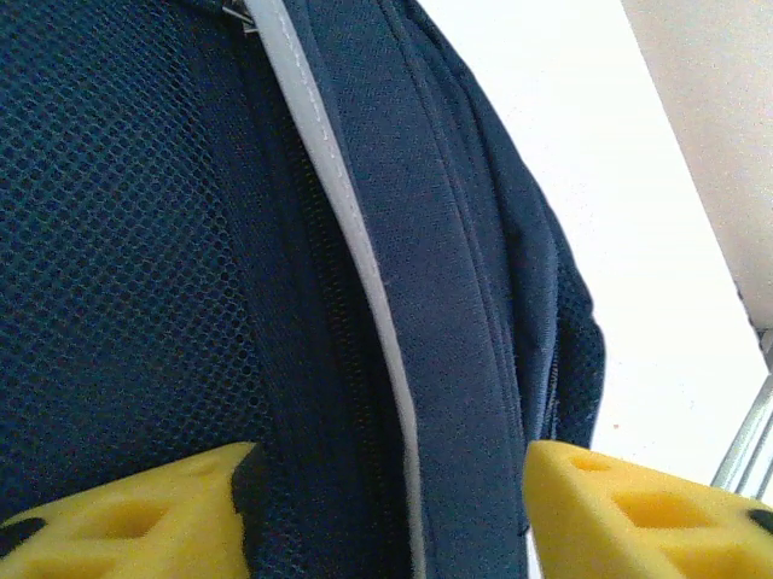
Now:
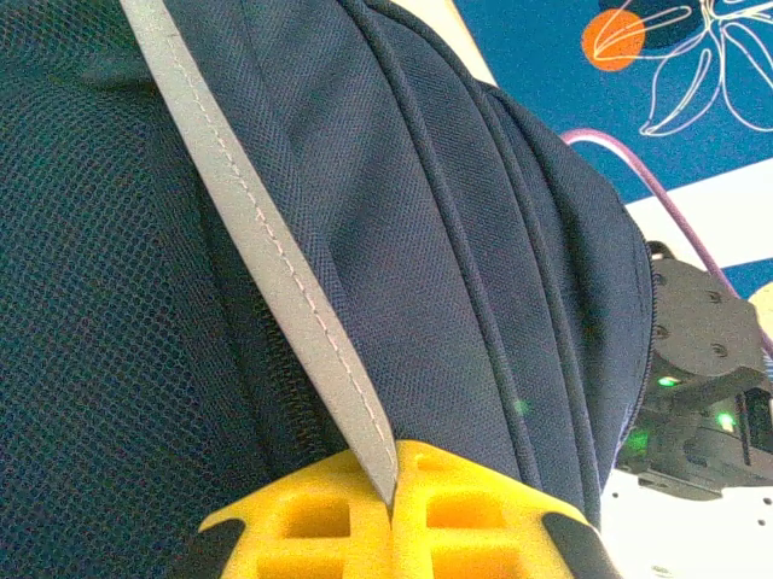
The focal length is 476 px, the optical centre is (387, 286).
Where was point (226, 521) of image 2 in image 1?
on the gripper
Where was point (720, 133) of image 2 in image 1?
out of view
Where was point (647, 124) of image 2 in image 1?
out of view
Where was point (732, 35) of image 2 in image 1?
out of view
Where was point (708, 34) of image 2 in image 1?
out of view
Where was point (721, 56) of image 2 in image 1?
out of view
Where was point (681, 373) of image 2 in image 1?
out of view
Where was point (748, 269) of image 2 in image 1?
out of view
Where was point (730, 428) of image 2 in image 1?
out of view
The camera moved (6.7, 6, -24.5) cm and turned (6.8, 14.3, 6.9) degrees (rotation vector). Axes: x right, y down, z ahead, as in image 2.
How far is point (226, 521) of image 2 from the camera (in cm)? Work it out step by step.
Match in image 1: it moves with the camera, so can't triangulate
Depth by eye ≈ 6.3 cm
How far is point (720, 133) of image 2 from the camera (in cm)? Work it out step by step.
Match in image 1: out of view, so can't triangulate
Depth by eye ≈ 50.5 cm
